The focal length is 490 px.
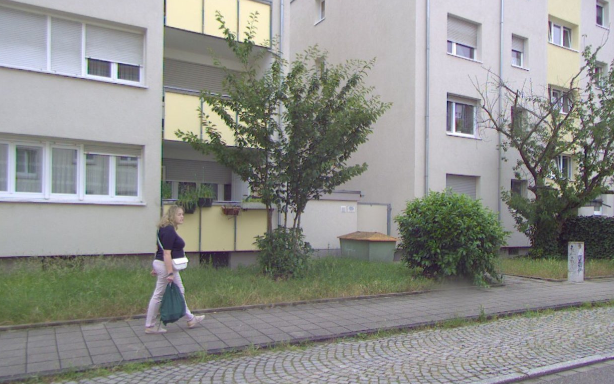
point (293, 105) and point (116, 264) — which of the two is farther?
point (116, 264)

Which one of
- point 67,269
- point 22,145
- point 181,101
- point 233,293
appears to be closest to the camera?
point 233,293

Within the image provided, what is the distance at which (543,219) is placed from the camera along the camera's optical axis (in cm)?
1583

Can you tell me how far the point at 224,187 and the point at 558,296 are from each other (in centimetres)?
1000

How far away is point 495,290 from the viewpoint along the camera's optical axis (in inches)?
390

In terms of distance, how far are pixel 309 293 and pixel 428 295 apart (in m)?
2.29

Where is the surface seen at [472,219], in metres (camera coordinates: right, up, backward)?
(3.62, -0.58, -10.56)

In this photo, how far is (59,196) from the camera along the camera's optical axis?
1165 cm

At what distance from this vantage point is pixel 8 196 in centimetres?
1117

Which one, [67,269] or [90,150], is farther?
[90,150]

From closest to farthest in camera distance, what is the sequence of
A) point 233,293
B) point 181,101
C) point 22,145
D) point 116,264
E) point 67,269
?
1. point 233,293
2. point 67,269
3. point 116,264
4. point 22,145
5. point 181,101

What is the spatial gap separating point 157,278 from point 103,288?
2.62 metres

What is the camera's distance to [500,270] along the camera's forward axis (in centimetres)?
1331

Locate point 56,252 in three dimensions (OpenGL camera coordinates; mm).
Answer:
(-5645, -1312, -11269)

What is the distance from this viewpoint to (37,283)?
27.4ft

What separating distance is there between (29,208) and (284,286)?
6.12 m

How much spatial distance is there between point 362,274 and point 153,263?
5.21 metres

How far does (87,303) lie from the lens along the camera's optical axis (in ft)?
23.5

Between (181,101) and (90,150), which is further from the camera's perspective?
(181,101)

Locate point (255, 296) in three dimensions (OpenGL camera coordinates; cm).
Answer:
(-87, -174, -842)

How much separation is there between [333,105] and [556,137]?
36.8 ft

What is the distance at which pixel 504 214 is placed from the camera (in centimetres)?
1877

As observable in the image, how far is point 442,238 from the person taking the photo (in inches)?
416
